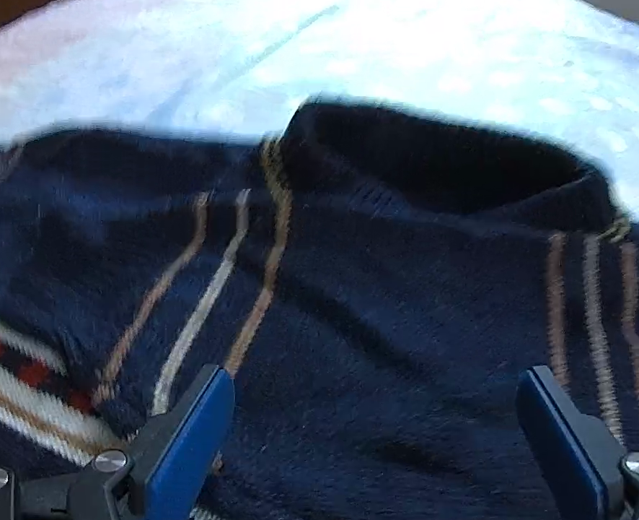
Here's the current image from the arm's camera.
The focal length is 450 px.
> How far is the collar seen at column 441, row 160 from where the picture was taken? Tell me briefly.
It's about 180 millimeters away.
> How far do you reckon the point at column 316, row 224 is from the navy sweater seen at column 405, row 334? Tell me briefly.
Best guess: 52 millimeters.
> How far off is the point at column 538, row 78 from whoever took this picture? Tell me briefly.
Maybe 343 millimeters.
